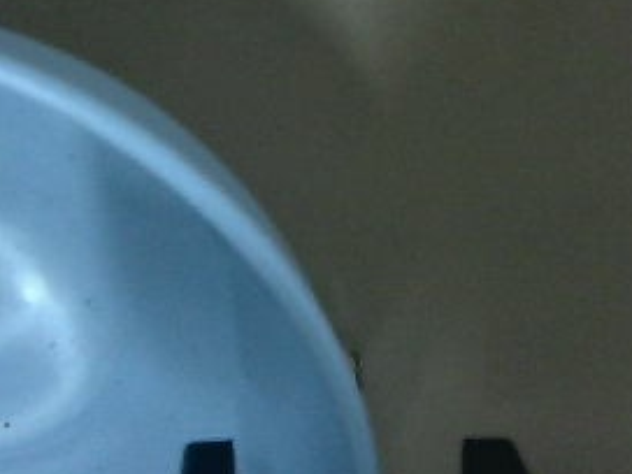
Of the surface at (x=491, y=465) and the surface at (x=126, y=231), the one sitting further away is the surface at (x=126, y=231).
Of the surface at (x=361, y=468) and the surface at (x=324, y=142), the one sitting further away is the surface at (x=324, y=142).
Of the surface at (x=235, y=5) and the surface at (x=447, y=454), the one sitting further away is the surface at (x=447, y=454).
The surface at (x=312, y=261) lies at roughly 18.5 cm from the camera.
The surface at (x=235, y=5) and the surface at (x=447, y=454) sit about 9.2 cm from each other.
The distance from the surface at (x=126, y=231) to the surface at (x=324, y=142) is 3.5 cm.
